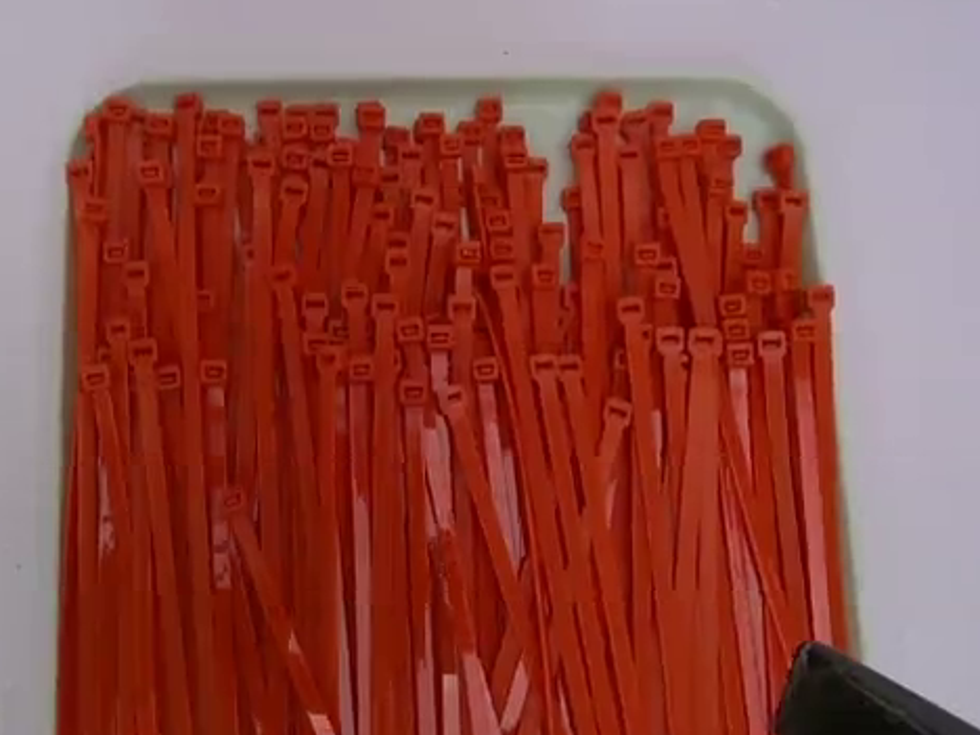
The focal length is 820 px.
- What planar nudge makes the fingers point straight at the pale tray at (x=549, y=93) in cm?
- right: 6.3 centimetres, up: 4.1 centimetres
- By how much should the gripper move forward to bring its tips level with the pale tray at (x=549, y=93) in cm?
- 24.7 centimetres
